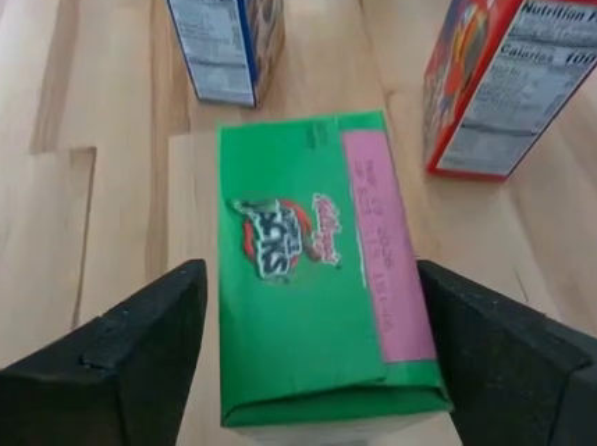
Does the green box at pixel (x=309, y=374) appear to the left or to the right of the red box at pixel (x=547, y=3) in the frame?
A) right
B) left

B)

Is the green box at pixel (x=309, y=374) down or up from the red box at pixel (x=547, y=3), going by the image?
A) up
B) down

B)

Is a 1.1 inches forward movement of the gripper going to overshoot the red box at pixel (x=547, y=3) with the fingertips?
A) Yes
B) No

B)

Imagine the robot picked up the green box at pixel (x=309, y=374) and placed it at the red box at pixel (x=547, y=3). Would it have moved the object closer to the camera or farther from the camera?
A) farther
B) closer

A)

